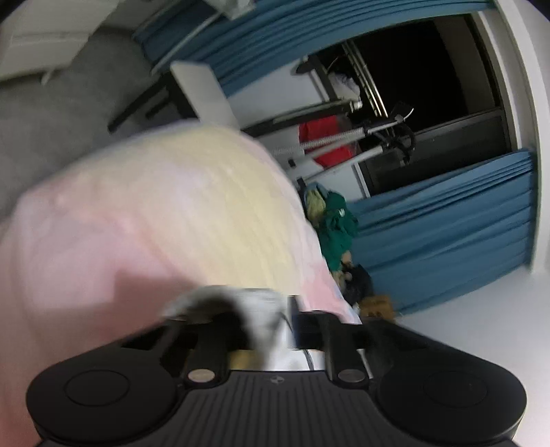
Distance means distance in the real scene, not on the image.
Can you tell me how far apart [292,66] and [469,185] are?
64.59 inches

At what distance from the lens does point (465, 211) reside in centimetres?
179.8

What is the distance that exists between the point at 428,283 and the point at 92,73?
10.370 ft

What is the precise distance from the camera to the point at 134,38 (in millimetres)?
1247

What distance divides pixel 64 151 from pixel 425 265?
273.0 cm

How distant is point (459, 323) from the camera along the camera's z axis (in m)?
2.10

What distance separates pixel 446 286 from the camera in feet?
7.52

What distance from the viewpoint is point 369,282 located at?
1.88 meters

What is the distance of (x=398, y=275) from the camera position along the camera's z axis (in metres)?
2.27

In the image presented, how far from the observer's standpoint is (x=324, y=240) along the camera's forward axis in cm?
155.8

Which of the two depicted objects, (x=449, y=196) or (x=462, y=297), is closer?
(x=449, y=196)

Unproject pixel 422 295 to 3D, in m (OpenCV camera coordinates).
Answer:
(1.547, 0.573, 2.398)

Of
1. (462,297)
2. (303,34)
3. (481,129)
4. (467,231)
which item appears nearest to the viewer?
(303,34)

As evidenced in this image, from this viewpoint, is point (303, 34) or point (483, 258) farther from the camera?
point (483, 258)

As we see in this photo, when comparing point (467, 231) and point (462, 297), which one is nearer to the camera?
point (467, 231)

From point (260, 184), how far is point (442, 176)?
6.299ft

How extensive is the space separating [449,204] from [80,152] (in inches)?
96.54

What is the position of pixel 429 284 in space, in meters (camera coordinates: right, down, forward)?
(1.560, 0.445, 2.302)

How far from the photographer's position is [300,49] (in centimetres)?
135.5

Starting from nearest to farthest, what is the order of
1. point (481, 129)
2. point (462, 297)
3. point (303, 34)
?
1. point (303, 34)
2. point (481, 129)
3. point (462, 297)

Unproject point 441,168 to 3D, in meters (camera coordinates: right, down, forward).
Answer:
(1.419, -0.617, 1.853)

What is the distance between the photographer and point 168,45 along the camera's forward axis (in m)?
1.31

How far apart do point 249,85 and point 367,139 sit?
1009 mm
